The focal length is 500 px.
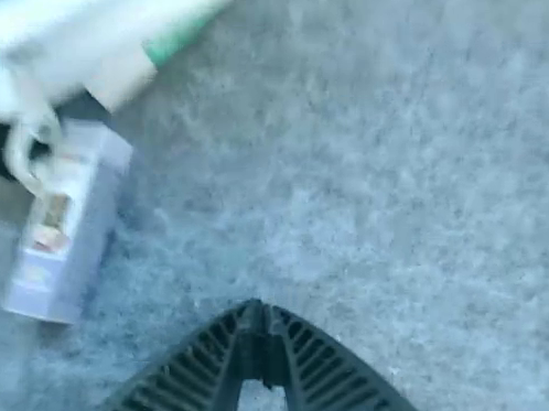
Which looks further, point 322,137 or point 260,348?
point 322,137

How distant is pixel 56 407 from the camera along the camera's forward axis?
0.152m

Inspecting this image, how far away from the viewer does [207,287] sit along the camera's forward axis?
15.5 cm

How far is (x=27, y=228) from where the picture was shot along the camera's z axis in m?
0.168

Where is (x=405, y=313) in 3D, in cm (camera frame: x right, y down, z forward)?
(3.9, 3.3, 14.7)

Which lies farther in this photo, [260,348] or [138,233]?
[138,233]

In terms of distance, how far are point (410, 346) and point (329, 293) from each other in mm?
29

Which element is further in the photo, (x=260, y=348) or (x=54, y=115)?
(x=54, y=115)

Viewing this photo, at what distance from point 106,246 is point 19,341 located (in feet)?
0.128

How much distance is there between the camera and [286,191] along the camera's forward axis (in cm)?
16.2

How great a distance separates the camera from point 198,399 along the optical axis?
0.093 metres

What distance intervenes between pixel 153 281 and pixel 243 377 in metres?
0.053

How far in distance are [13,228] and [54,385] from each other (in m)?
0.053

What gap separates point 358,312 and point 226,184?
2.33 inches

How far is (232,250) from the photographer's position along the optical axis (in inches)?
6.21

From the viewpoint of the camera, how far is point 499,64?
164 millimetres

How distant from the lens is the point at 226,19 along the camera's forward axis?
179mm

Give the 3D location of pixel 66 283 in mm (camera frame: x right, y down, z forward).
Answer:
(-61, 23, 149)

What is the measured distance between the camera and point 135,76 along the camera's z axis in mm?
165

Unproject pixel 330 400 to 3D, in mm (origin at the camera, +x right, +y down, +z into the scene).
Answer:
(10, 37, 92)

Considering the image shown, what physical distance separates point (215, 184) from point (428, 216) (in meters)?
0.070
